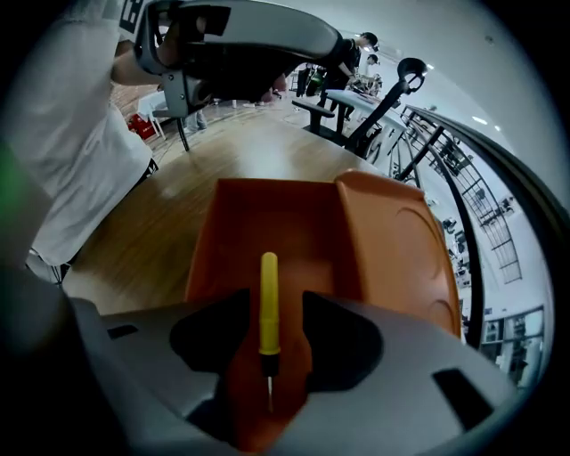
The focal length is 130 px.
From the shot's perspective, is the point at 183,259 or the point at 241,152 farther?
the point at 241,152

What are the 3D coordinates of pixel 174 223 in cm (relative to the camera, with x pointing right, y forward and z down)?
(-13.7, 14.4, -0.3)

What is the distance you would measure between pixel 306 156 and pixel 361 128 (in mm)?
563

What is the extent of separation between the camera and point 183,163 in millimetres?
201

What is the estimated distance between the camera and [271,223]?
0.506ft

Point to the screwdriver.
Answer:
(268, 304)

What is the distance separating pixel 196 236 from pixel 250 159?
0.152 metres

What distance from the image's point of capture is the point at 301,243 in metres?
0.145

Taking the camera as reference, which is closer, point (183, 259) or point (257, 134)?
point (183, 259)

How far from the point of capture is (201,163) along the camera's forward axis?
0.202 m

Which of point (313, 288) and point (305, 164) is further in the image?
point (305, 164)

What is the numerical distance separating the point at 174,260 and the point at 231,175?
0.455 feet

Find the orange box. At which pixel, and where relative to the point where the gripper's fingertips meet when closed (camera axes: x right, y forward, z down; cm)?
(233,209), offset (-5.2, 5.1, -7.3)

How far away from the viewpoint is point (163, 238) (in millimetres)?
134

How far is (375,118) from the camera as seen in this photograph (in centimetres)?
43.8

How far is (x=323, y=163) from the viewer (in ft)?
0.746

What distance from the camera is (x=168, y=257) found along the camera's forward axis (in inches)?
4.91

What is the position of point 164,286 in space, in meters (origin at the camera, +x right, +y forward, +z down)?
(-0.126, 0.109, 0.064)

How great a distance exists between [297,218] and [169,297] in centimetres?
16.7
